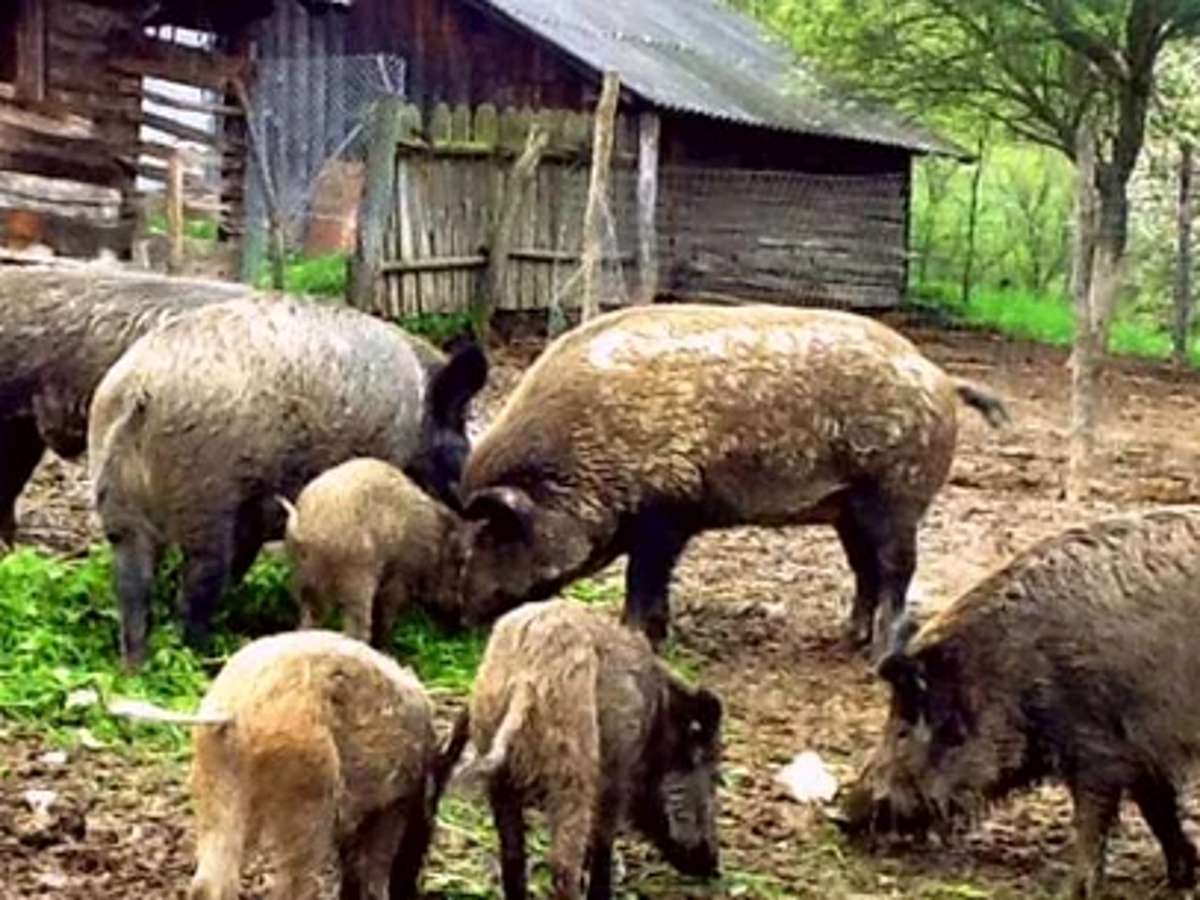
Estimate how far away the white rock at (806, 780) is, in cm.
712.9
